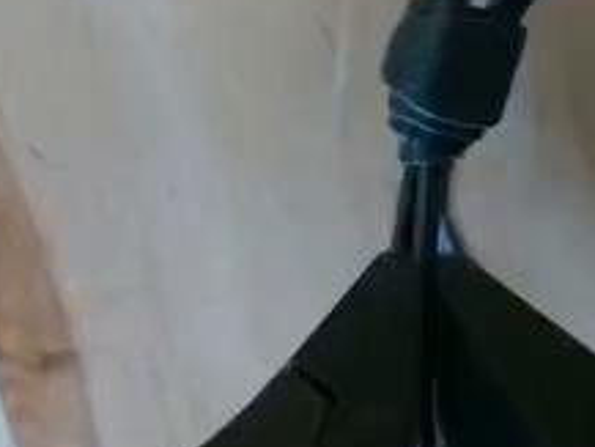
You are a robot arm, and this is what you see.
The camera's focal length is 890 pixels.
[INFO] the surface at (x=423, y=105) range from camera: 11 centimeters.
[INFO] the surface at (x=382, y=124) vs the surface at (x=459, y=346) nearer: The surface at (x=459, y=346).
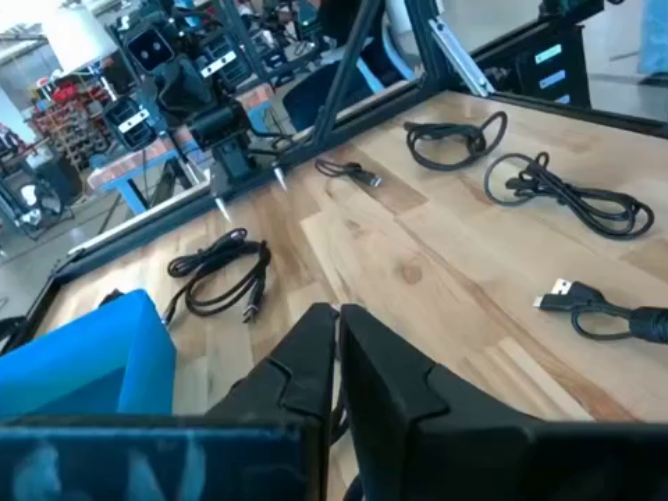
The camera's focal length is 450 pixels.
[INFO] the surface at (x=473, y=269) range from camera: 37 centimeters.
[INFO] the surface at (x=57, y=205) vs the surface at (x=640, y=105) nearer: The surface at (x=640, y=105).
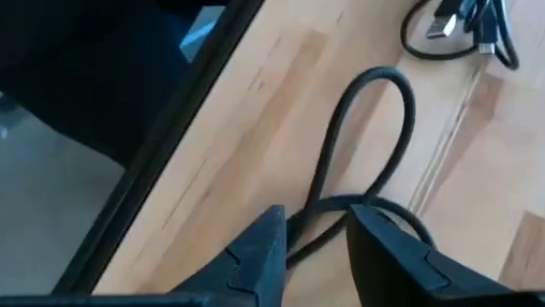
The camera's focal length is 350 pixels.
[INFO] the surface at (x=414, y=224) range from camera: 17 centimeters.
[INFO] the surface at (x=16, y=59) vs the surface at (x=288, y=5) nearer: The surface at (x=288, y=5).
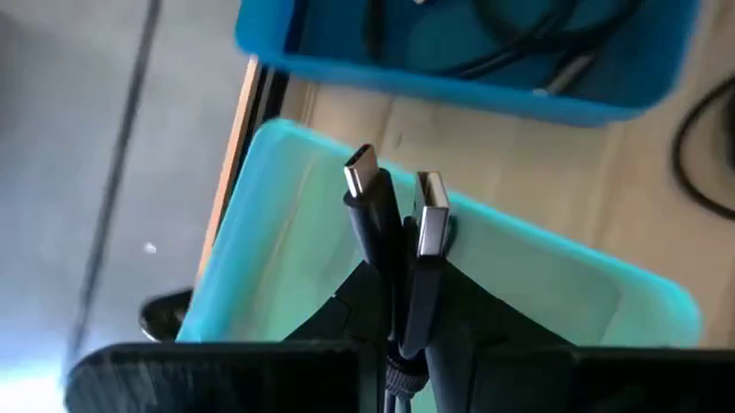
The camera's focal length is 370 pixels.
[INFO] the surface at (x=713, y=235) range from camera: 21 centimeters.
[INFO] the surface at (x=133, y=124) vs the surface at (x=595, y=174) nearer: The surface at (x=595, y=174).
